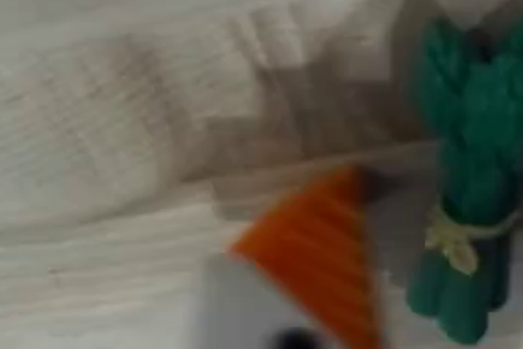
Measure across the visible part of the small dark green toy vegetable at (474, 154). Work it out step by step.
Actual size ≈ 8.3 cm
Edge pixels: (440, 327), (499, 30)
Size in pixels = √((499 − 440)² + (327 − 30)²) = 303 px
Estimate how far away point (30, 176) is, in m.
0.183
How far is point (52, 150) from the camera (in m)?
0.179
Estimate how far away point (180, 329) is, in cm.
21.3
